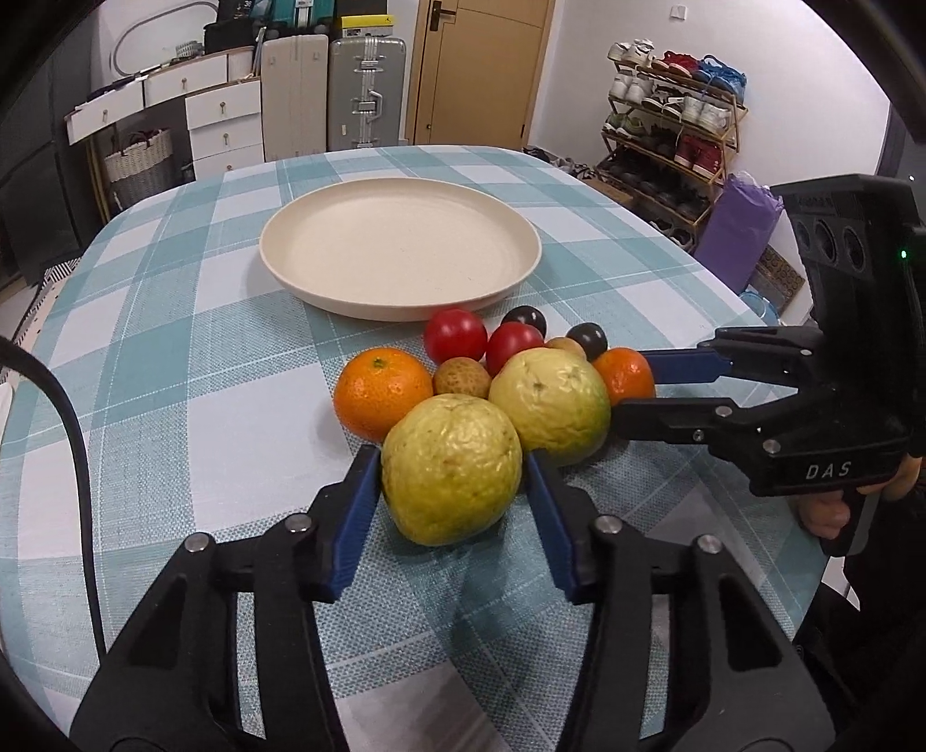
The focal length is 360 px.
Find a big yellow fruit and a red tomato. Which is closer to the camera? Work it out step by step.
Big yellow fruit: pixel (451, 458), depth ≈ 9.9 cm
Red tomato: pixel (455, 332), depth ≈ 17.9 cm
Depths: 9.9 < 17.9
Answer: big yellow fruit
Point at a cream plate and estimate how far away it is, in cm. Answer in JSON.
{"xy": [381, 249], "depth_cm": 28.2}
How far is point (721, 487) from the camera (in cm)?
16.8
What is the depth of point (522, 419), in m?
0.136
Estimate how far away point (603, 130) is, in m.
1.599
